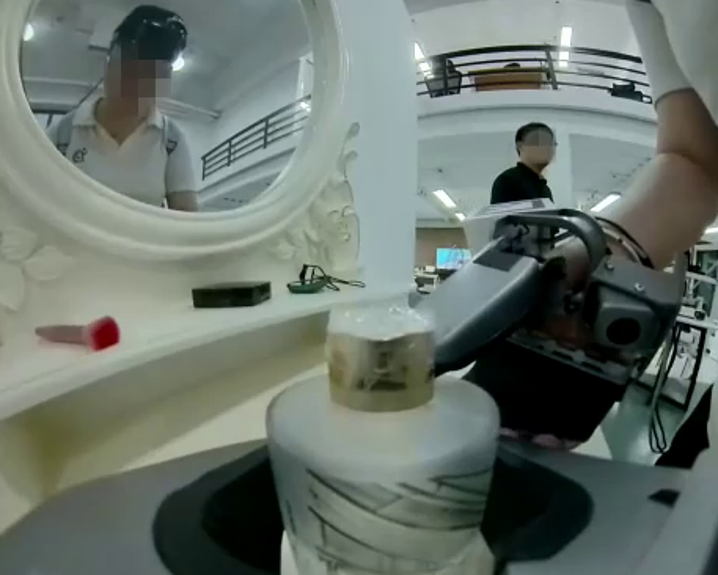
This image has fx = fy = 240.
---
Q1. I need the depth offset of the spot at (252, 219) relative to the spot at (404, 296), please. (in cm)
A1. -12.3 centimeters

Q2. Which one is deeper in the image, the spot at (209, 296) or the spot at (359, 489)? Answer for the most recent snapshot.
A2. The spot at (209, 296)

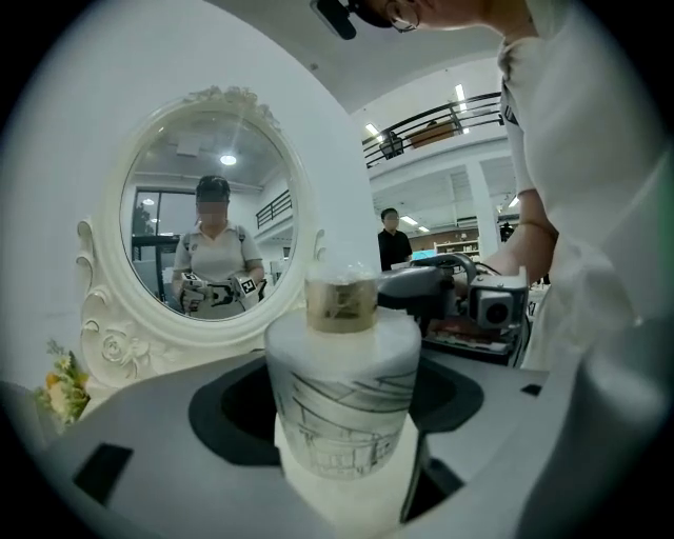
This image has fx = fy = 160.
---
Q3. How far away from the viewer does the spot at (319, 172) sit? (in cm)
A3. 54.6 centimeters

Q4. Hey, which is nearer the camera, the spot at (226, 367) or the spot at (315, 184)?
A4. The spot at (226, 367)

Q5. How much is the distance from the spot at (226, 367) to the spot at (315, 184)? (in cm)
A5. 57.7 centimeters

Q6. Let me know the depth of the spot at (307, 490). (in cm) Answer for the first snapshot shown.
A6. 6.0 centimeters

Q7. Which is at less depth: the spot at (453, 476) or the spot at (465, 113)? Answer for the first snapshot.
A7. The spot at (453, 476)

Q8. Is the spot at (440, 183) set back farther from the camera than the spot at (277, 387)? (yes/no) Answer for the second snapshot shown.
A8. Yes

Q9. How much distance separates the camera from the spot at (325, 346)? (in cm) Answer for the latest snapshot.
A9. 6.9 centimeters

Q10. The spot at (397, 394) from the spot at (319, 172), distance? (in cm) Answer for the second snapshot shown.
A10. 65.2 centimeters

